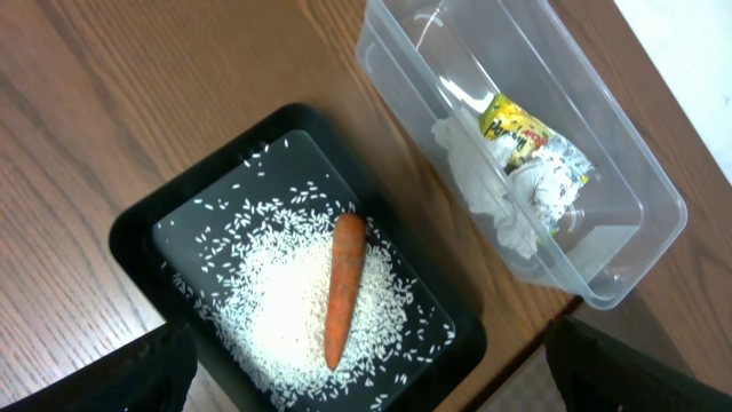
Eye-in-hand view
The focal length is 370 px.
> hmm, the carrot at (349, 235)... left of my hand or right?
left
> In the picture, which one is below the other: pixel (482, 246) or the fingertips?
the fingertips
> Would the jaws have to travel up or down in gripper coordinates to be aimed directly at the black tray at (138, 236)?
down
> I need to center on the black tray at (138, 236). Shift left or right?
left
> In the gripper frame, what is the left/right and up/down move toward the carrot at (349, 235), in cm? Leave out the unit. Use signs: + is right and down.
(-1.5, 8.5)
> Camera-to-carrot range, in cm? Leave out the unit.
30.9
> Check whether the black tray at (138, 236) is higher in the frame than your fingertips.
yes
